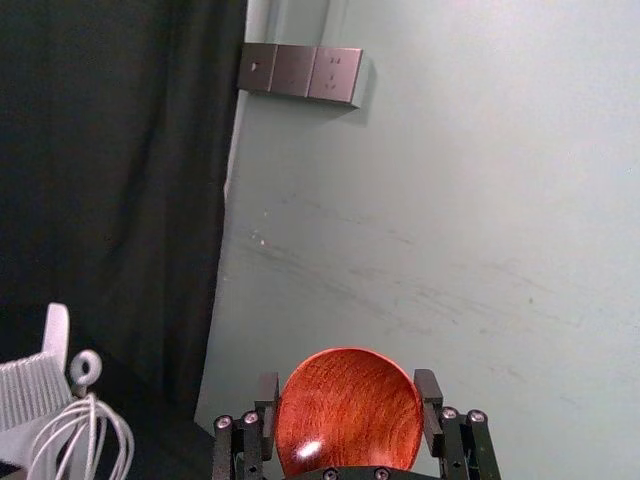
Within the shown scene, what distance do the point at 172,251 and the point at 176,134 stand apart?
244 mm

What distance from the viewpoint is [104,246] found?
76.5 centimetres

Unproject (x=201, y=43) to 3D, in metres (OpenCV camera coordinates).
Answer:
(-0.222, -0.372, 0.736)

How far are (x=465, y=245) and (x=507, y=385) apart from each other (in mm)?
219

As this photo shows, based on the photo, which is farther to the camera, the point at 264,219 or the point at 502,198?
the point at 264,219

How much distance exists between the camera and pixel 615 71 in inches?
19.44

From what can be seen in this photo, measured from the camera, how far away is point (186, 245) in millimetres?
836

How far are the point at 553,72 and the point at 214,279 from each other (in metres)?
0.719

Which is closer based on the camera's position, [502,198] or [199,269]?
[502,198]

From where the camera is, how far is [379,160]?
2.199 ft

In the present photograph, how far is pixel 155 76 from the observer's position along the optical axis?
71.4 cm

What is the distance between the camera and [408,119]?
0.637 m

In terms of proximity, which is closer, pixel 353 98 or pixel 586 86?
pixel 586 86

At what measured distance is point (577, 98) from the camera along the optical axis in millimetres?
517

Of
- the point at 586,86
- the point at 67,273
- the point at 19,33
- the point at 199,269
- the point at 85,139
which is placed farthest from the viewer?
the point at 199,269

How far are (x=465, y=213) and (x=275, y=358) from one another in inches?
18.83

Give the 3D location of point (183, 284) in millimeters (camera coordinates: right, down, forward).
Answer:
(-295, 95, 855)

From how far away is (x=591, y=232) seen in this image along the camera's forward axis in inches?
20.48

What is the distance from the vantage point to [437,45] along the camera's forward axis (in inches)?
23.80

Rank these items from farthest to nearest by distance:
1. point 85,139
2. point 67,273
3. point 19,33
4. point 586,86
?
point 67,273
point 85,139
point 19,33
point 586,86

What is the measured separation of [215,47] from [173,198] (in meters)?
0.305

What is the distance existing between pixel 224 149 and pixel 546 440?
0.753 meters

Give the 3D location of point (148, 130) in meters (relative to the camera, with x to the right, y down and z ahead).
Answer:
(-0.321, -0.208, 0.736)
